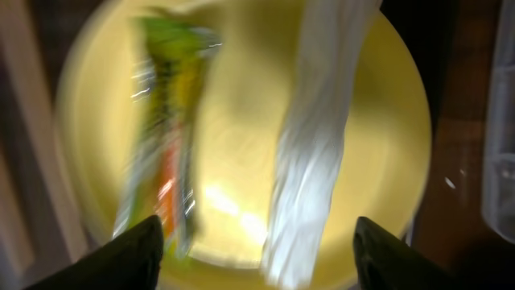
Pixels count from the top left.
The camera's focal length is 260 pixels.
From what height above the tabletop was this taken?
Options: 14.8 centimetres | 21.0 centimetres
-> 14.8 centimetres
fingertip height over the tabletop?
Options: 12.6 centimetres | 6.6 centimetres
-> 6.6 centimetres
